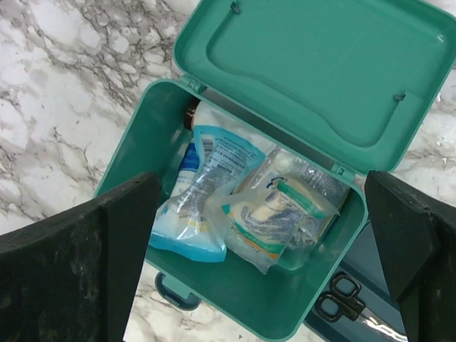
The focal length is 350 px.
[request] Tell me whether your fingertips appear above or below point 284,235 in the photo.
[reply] above
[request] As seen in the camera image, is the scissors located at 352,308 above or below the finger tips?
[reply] below
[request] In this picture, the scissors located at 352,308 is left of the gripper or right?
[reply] right
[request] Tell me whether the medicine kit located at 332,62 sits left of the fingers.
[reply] nope
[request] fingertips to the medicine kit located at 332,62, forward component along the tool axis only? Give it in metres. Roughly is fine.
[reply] around 0.17 metres
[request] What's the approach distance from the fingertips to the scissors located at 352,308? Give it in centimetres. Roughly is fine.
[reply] around 2 centimetres
